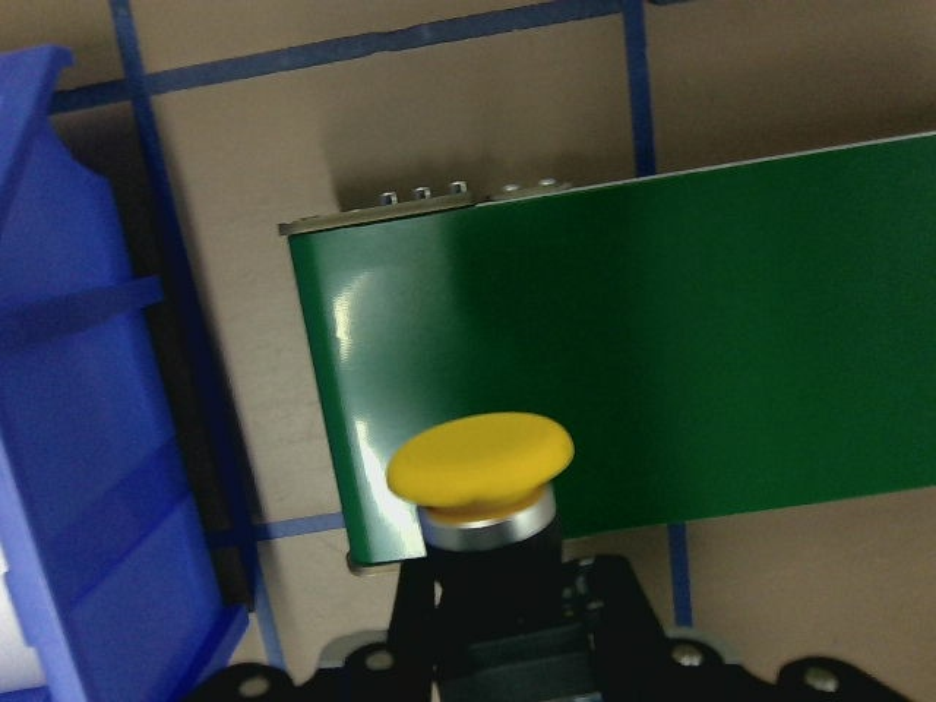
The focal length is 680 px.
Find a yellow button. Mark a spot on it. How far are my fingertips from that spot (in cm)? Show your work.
Where the fingertips would meet: at (524, 597), depth ≈ 16.0 cm
Yellow button: at (478, 464), depth ≈ 14.5 cm
Forward = object depth - fingertip depth = 14.5 - 16.0 = -1.5 cm
Right of the fingertips ≈ -1.1 cm
Down from the fingertips ≈ -3.4 cm
Straight-line distance = √(forward² + right² + down²) = √((-1.5)² + (-1.1)² + (-3.4)²) = 3.9 cm
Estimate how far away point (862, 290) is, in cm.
28.2
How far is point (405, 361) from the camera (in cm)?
28.9
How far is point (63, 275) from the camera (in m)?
0.280
